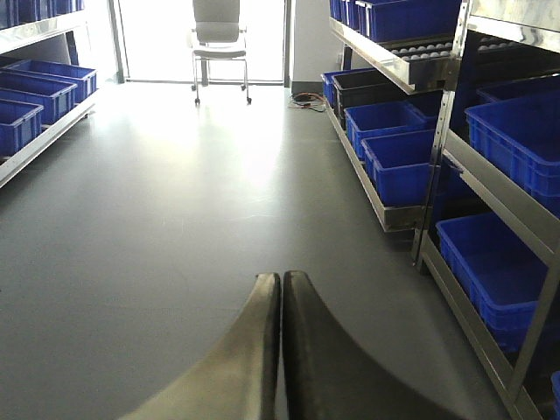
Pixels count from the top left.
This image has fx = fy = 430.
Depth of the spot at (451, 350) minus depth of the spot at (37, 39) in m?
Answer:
-1.00
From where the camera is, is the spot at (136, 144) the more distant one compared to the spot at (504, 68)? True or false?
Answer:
True
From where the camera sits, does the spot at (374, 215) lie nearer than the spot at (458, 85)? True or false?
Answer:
False
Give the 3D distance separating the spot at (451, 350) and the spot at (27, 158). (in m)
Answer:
2.14
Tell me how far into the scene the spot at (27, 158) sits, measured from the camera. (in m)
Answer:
2.25
